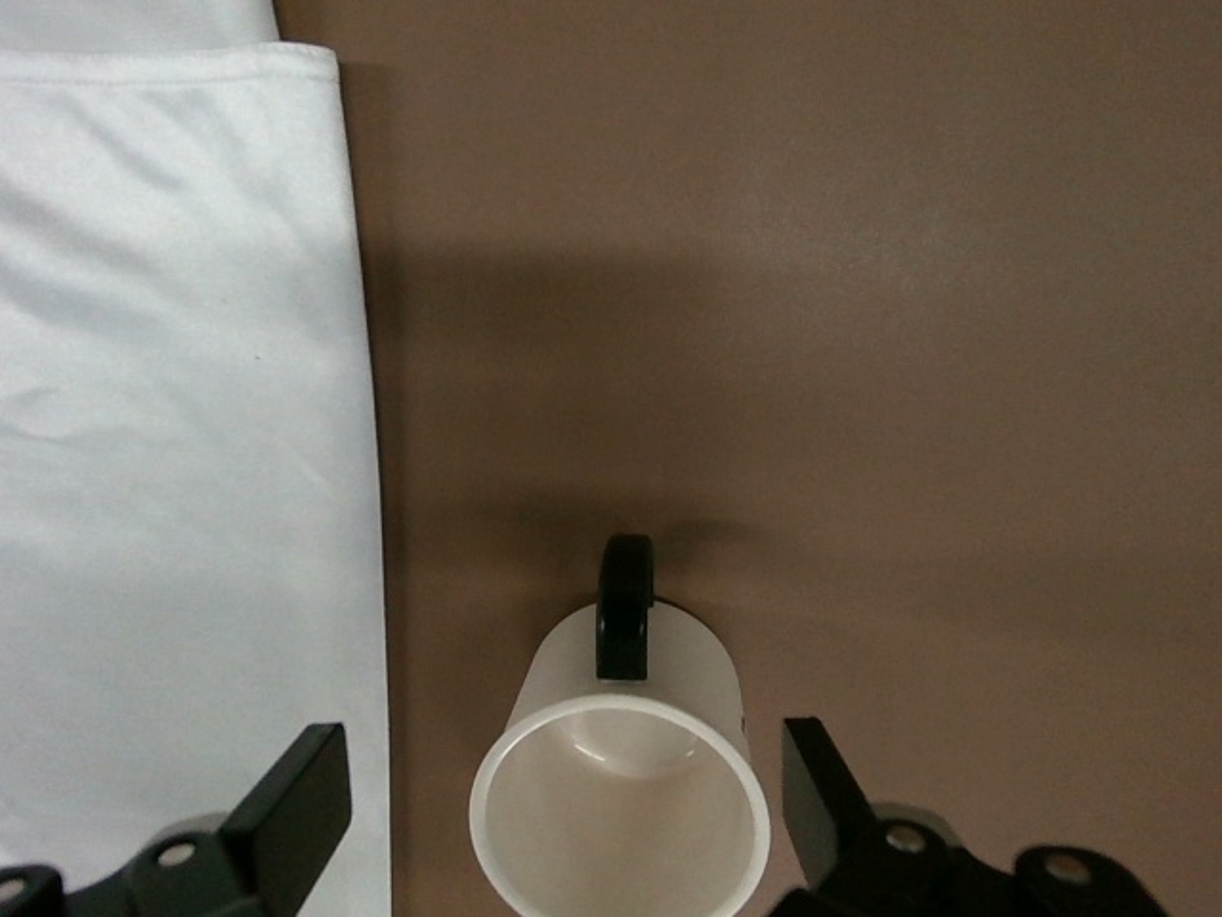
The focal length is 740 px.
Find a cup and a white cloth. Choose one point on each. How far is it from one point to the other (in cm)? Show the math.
Cup: pixel (617, 797), depth ≈ 30.9 cm
White cloth: pixel (193, 543), depth ≈ 31.3 cm
Offset in the image plane ≈ 21.0 cm
Depth offset = 31.3 − 30.9 = 0.4 cm
Distance = √(offset in the image plane² + depth offset²) = √(21.0² + 0.4²) = 21.0 cm
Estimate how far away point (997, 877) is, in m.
0.103
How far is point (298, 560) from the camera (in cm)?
31.0
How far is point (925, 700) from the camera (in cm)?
30.0
